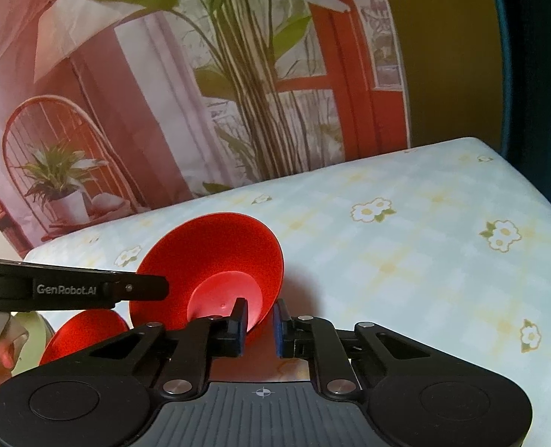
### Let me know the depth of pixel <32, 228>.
Pixel <32, 228> is at a depth of 0.613 m.

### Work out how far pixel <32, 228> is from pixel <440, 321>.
Straight-line distance, pixel <32, 228> to pixel <440, 321>: 0.969 m.

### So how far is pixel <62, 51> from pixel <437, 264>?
In the real scene, pixel <62, 51> and pixel <437, 264> are separated by 0.620 m, point to point.

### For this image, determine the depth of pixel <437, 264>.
The depth of pixel <437, 264> is 0.201 m.

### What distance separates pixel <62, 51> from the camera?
The estimated depth of pixel <62, 51> from the camera is 0.313 m.

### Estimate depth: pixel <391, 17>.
Pixel <391, 17> is at a depth of 0.280 m.

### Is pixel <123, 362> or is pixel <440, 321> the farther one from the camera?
Between pixel <123, 362> and pixel <440, 321>, the one lying at greater depth is pixel <440, 321>.

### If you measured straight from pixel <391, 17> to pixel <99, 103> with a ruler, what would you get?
In the real scene, pixel <391, 17> and pixel <99, 103> are separated by 0.483 m, point to point.

